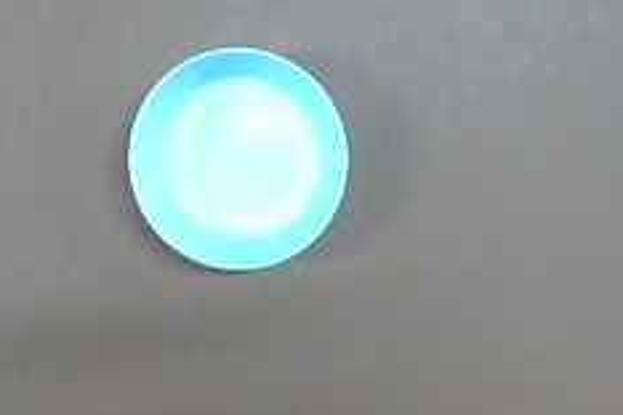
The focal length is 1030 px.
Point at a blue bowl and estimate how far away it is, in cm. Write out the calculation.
Location: (238, 160)
Endpoints: (239, 49), (239, 272)
Size in the image = 272 - 49 = 223 px
True size ≈ 12.5 cm
Depth = focal length * true size / size in the image = 1030 * 12.5 / 223 = 57.7 cm
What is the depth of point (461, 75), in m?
0.596
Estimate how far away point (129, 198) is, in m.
0.613
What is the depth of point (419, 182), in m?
0.609
